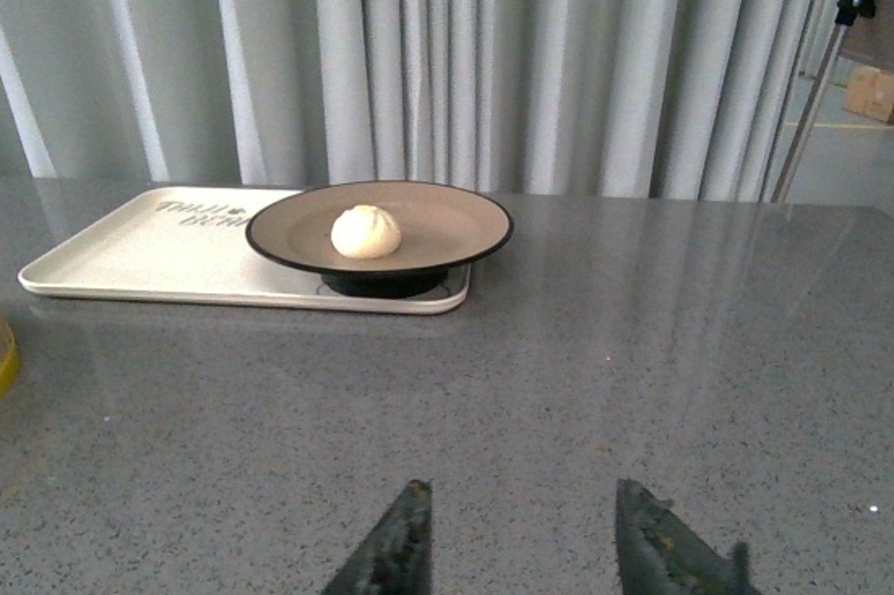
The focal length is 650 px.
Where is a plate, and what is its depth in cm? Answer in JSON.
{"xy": [451, 227], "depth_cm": 59.6}
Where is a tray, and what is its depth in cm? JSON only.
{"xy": [171, 247], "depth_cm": 63.0}
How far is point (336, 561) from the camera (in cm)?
30.2
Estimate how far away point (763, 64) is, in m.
0.71
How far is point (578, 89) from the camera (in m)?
0.76
